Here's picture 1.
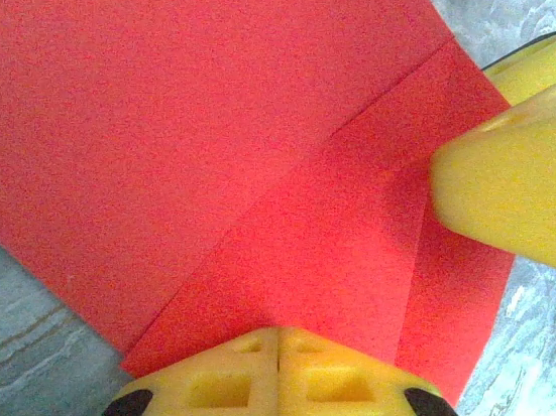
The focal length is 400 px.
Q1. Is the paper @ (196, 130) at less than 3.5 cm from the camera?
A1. no

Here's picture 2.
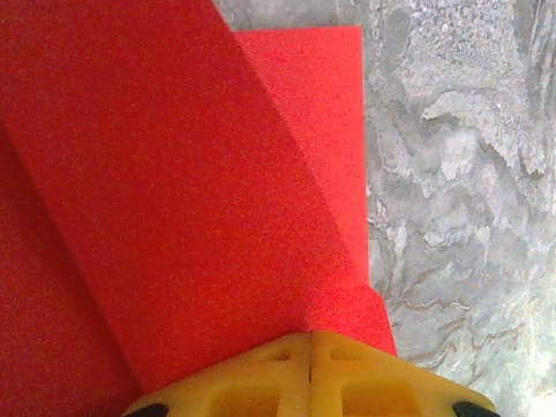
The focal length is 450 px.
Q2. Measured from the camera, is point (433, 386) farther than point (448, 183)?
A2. no

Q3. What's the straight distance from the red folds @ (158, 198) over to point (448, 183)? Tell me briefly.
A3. Best guess: 9.7 cm.

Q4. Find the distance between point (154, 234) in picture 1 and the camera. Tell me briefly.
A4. 7.5 cm or so.

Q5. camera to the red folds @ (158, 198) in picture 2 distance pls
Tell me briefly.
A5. Approximately 6.3 cm.

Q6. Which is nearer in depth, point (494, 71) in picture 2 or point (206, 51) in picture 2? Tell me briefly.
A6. Looks like point (206, 51) in picture 2.

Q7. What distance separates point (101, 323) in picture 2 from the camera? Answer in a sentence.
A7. Its depth is about 6.6 cm.

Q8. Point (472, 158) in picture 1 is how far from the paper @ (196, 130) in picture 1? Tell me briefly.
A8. 5.2 cm

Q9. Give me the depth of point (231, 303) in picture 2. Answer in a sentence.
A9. That's 7.4 cm.

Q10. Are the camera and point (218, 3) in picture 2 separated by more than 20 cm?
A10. no

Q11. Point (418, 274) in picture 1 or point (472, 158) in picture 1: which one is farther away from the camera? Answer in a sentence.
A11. Point (418, 274) in picture 1, it's more distant.

